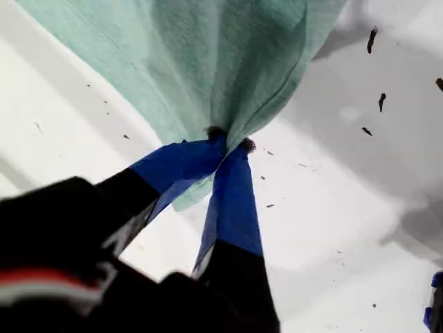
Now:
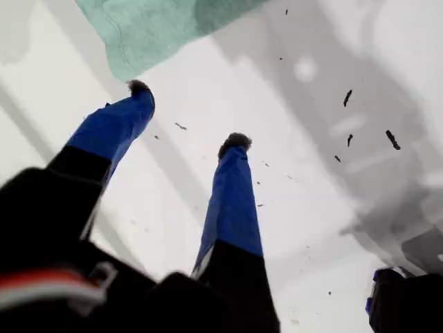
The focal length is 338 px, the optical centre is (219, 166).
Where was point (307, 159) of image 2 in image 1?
[323, 140]
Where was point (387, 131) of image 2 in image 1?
[437, 80]
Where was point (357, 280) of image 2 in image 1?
[410, 289]
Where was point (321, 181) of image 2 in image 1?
[346, 166]
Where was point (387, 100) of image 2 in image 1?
[433, 34]
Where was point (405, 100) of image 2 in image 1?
out of view
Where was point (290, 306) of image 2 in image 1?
[326, 321]
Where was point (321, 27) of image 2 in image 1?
out of view
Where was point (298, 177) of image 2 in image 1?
[314, 164]
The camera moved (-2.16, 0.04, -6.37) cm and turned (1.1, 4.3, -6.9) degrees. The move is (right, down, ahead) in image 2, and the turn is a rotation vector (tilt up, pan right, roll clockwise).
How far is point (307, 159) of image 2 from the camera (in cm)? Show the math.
Same point in image 1: (323, 140)
Lens distortion: small
Without the rotation = (323, 140) rotated by (-1.1, -4.3, 6.9) degrees = (298, 158)
Parallax in x = 298 - 307 = -9 px, too small to triangulate
Estimated depth ≈ 24.9 cm
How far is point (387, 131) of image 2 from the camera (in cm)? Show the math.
Same point in image 1: (437, 80)
Lens distortion: small
Without the rotation = (437, 80) rotated by (-1.1, -4.3, 6.9) degrees = (410, 115)
Parallax in x = 410 - 387 = 23 px
Pixels from centre = 410 - 219 = 191 px
Depth = (focal length × move right - pixels from centre × move ahead) / parallax = (338 × (-2.16) - 191 × (-6.37)) / 23 = (-730.08 - (-1216.67)) / 23 = 486.59 / 23 = 21.2 cm
